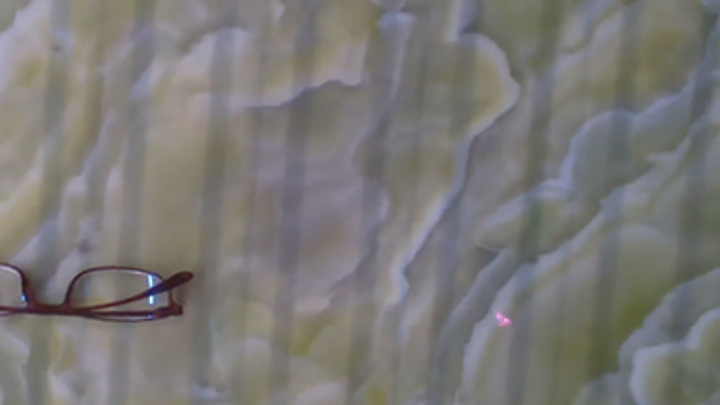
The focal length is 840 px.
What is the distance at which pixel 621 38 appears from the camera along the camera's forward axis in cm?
43.1

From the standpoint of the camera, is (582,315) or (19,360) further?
(582,315)

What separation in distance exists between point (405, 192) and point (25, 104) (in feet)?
0.63

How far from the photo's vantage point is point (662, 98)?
43.5 centimetres

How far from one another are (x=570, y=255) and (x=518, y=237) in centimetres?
2.8

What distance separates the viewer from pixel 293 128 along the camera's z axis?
0.41m

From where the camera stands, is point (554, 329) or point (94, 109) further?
point (554, 329)

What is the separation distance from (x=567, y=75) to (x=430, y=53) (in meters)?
0.07

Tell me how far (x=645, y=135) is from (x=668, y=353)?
10.9 cm

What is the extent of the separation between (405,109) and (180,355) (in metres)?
0.17

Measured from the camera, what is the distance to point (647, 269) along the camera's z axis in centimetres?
43.6

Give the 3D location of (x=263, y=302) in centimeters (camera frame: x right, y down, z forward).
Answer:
(-4.8, 5.0, 41.7)

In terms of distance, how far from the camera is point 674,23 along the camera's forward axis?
0.43 meters

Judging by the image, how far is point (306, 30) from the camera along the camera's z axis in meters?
0.41

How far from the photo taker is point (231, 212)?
1.357 feet

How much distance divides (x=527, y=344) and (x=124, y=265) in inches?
8.05

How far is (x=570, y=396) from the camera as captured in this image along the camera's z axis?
0.43 m

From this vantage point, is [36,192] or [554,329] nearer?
[36,192]

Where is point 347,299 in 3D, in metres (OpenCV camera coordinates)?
(-0.006, 0.048, 0.421)

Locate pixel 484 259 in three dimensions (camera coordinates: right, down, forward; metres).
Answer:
(0.062, 0.029, 0.427)

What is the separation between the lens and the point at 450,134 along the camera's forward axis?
0.42 metres
